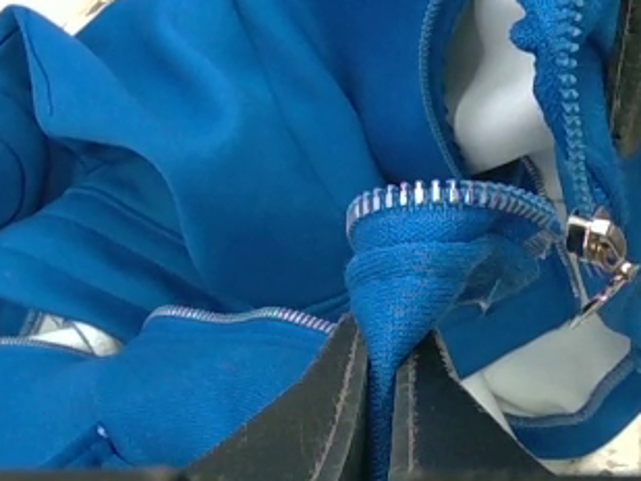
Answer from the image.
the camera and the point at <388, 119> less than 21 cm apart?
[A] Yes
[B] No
[B] No
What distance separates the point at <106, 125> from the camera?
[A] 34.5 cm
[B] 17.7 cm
[A] 34.5 cm
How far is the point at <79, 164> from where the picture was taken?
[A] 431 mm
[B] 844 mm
[A] 431 mm
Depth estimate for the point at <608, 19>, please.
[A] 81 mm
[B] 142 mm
[B] 142 mm
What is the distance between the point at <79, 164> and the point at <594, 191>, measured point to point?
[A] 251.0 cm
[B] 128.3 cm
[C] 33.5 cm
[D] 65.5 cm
[C] 33.5 cm
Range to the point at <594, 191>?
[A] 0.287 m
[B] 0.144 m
[B] 0.144 m
